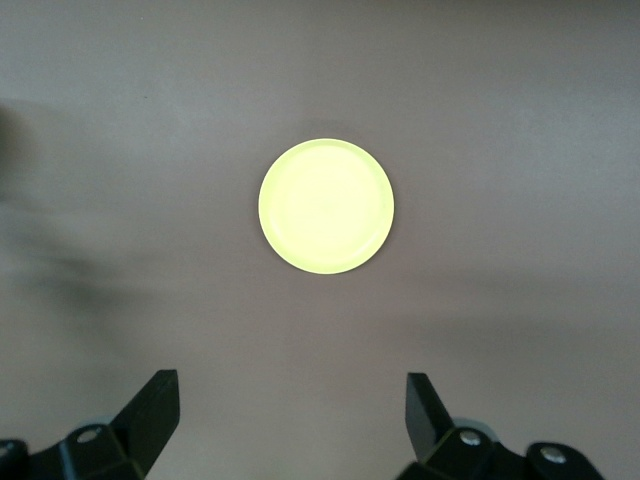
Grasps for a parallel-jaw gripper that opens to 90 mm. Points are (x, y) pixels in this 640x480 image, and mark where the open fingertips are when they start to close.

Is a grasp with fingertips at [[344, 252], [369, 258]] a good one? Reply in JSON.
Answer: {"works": false, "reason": "finger_hits_object"}

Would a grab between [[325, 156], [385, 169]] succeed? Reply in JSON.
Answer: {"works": false, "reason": "finger_hits_object"}

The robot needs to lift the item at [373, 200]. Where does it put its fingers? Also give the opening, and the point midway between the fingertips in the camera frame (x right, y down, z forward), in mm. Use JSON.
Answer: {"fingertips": [[340, 189], [371, 135]], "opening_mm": 85, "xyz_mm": [45, -108, 533]}

